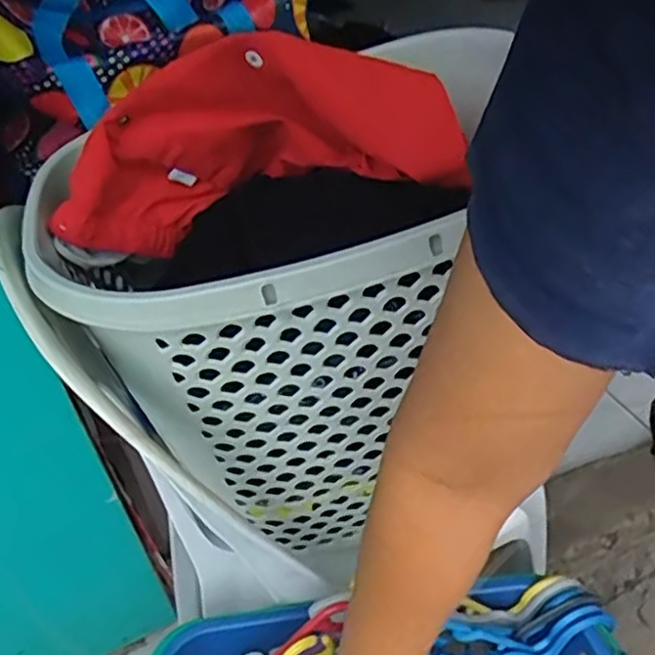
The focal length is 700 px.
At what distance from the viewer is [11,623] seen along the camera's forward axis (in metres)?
1.002

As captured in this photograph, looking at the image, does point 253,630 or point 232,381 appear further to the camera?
point 253,630

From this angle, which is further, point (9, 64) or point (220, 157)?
point (9, 64)

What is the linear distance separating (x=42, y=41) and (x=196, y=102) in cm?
25.7

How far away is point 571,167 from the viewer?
223 mm

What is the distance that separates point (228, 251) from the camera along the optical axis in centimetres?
64.5

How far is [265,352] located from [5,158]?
489mm

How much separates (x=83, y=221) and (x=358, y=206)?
0.255 meters

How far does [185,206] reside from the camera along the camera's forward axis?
61.4 cm

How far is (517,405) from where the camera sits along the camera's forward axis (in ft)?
0.949

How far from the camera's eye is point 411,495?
1.156 feet

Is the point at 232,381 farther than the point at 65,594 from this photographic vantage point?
No

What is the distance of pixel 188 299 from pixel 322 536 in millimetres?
348

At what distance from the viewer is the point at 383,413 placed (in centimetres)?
58.9

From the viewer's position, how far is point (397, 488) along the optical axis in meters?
0.360

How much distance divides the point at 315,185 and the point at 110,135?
0.646 ft

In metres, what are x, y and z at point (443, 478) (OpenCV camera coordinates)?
(0.056, 0.073, 0.341)

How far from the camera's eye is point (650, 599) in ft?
3.610

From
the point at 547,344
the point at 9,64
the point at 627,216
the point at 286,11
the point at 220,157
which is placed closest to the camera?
the point at 627,216

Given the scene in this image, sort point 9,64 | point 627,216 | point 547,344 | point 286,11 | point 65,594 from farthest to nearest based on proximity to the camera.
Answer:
point 65,594, point 286,11, point 9,64, point 547,344, point 627,216

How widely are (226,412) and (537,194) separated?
0.367 metres

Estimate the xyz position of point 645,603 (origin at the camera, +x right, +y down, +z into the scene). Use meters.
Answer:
(0.498, 0.433, 1.099)

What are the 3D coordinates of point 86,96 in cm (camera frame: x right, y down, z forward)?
(-23.6, -22.6, 68.6)
